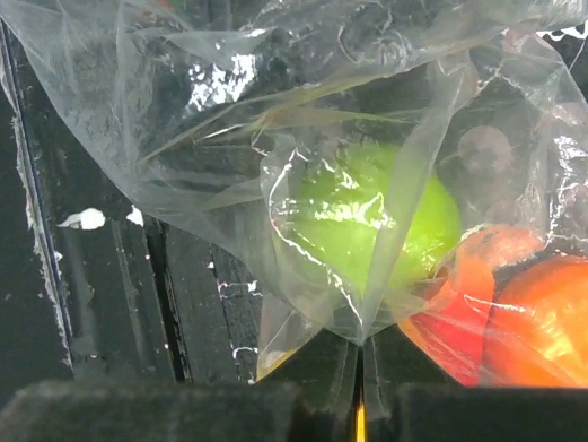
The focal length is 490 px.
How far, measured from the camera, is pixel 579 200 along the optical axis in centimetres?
22.5

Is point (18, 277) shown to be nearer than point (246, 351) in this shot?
No

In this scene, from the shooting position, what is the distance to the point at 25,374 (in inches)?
12.72

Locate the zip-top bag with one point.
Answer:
(227, 131)

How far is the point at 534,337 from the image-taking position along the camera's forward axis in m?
0.19

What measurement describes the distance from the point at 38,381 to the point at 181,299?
0.342ft

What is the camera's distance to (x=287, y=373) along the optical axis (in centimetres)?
8.5

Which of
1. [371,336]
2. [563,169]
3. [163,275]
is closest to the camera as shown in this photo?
[371,336]

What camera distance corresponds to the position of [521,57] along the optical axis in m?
0.22

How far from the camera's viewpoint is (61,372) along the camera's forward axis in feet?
1.04

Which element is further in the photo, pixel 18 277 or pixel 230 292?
pixel 18 277

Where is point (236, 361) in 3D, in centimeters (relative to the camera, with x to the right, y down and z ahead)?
(-3.2, 8.2, 29.1)

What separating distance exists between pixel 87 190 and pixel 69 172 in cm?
1.6

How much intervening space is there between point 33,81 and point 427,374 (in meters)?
0.33

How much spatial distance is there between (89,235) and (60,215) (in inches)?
0.88

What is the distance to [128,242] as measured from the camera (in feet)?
1.02

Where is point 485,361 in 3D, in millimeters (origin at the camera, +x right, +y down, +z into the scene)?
(81, 59, 195)

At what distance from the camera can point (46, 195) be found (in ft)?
1.06
